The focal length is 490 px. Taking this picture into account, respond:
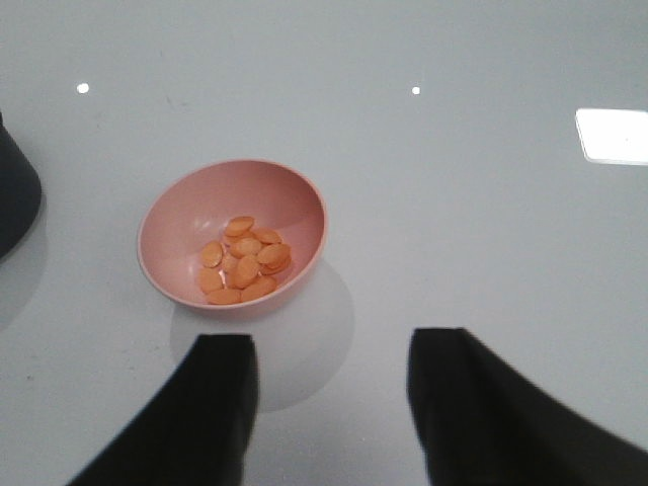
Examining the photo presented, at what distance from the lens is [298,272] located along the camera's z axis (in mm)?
371

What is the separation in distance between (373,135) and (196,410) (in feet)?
1.389

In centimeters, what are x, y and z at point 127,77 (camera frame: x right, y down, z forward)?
(-22.8, -17.6, 56.7)

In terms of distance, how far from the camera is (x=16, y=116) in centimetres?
53.6

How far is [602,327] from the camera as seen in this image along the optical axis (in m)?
0.352

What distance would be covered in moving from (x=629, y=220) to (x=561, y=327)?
12.3 centimetres

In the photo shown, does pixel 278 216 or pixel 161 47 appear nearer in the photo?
pixel 278 216

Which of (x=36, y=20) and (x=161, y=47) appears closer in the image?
(x=161, y=47)

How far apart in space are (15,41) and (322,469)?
63.9 centimetres

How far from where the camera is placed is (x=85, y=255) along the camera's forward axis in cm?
41.7

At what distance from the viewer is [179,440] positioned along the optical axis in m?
0.078

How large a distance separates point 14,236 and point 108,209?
7.5cm

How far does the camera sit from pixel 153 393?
34.2cm

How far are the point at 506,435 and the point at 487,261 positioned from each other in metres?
0.320

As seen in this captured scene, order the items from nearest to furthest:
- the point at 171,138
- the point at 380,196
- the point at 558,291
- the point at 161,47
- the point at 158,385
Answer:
the point at 158,385, the point at 558,291, the point at 380,196, the point at 171,138, the point at 161,47

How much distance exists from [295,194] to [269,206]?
0.027 m

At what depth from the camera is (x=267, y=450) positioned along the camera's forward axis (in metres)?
0.315

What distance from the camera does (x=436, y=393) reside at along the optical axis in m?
0.097

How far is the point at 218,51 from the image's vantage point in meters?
0.588

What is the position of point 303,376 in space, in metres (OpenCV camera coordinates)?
(-0.017, 0.099, 0.342)

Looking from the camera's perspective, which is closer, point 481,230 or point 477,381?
point 477,381

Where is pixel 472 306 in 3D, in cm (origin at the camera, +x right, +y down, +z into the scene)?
(10.6, 5.4, 36.6)

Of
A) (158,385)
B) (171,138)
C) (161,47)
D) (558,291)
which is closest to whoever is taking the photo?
(158,385)
